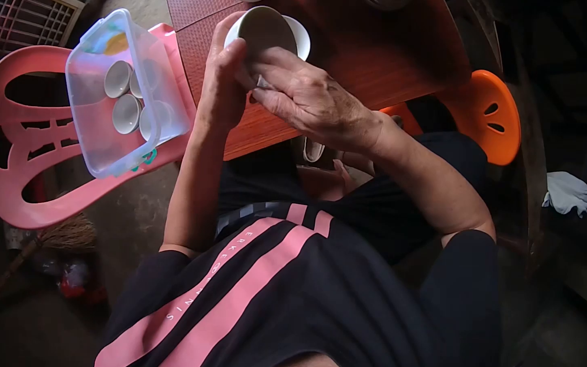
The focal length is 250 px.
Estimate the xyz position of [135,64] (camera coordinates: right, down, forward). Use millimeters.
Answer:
(-292, -214, 351)

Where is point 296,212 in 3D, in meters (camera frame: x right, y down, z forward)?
(0.005, 0.049, 0.423)

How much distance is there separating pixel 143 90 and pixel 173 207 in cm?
22.7

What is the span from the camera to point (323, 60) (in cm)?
40.7

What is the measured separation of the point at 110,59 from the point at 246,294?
66.9 centimetres

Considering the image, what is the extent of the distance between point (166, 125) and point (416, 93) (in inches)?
20.99

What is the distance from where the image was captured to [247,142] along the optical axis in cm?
45.4

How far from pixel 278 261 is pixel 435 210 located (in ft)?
0.643

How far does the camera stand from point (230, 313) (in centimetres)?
20.1

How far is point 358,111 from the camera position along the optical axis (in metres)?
0.223

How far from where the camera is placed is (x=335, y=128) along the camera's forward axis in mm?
214

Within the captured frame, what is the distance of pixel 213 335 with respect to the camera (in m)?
0.178

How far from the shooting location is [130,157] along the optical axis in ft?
1.310

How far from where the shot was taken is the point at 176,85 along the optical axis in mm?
514

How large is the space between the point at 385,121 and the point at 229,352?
25.9 centimetres

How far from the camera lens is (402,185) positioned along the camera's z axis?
26.7 cm

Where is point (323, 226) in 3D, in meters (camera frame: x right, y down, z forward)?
(0.047, 0.067, 0.380)
